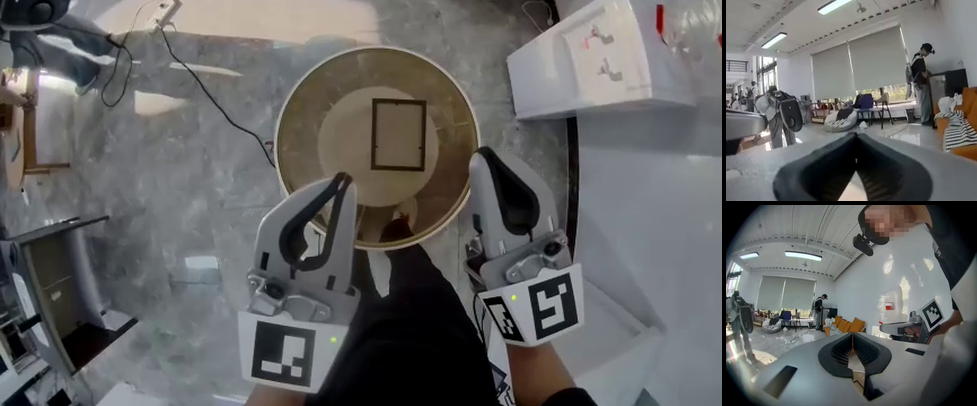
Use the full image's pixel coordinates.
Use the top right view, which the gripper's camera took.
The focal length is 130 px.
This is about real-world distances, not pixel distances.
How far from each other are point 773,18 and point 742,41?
184.4 centimetres

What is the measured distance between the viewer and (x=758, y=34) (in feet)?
9.321

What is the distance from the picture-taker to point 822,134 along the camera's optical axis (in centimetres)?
343.6

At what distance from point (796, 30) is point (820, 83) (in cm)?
216.0

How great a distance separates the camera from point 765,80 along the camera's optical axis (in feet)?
15.330

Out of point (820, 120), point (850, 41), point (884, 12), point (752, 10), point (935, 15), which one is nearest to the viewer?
point (752, 10)

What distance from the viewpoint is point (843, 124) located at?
3450mm

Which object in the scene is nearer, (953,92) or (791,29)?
(953,92)

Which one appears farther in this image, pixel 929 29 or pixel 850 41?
pixel 850 41

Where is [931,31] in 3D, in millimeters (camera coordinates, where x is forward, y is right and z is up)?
(2548, 1985, 1591)

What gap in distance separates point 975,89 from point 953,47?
50.99 inches

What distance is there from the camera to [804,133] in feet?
11.884

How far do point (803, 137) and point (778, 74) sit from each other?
3617mm

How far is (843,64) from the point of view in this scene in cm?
424.8

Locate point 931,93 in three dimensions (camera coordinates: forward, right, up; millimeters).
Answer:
(2231, 1501, 73)

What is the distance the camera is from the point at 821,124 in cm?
432.1

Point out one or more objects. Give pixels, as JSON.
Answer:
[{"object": "person", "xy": [924, 78]}]

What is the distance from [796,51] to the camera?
16.234 feet
